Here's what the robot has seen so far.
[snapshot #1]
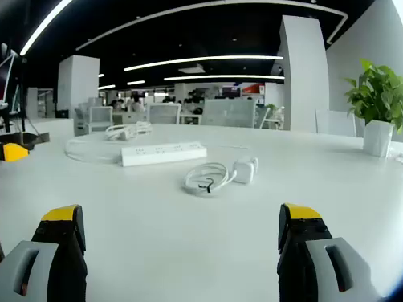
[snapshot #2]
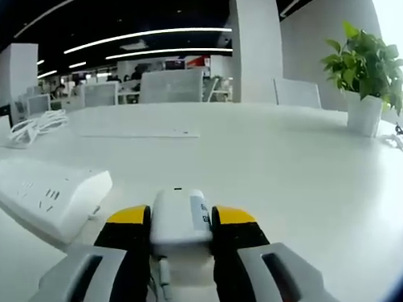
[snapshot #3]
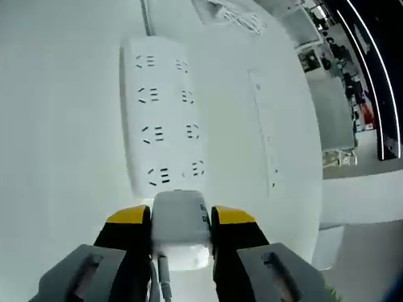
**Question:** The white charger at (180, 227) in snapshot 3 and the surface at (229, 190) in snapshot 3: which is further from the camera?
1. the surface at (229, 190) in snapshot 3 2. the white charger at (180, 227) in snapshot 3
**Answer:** 1.

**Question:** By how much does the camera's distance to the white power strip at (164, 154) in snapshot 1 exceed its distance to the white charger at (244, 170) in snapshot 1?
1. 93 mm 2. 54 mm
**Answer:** 1.

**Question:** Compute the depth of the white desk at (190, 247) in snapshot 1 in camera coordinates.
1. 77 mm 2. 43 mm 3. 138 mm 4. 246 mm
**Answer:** 3.

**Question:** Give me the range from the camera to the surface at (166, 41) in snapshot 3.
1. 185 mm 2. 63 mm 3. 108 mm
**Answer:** 1.

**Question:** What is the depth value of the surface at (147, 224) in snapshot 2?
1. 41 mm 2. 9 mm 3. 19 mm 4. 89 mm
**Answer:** 4.

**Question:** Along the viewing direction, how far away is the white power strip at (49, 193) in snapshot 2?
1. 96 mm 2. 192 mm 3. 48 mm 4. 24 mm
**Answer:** 1.

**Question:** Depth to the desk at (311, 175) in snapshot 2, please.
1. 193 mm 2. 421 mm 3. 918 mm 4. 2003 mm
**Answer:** 1.

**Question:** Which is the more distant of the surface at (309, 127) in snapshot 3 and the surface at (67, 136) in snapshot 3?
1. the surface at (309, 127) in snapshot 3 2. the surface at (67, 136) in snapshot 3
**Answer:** 1.

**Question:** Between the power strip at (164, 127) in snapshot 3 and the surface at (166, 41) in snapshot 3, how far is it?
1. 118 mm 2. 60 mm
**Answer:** 1.

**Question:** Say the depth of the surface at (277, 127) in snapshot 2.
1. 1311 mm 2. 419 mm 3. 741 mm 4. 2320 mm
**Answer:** 2.

